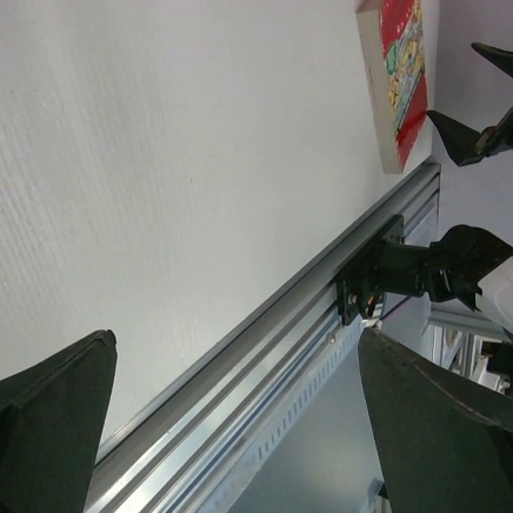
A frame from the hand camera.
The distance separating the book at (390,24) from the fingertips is forty-five centimetres.
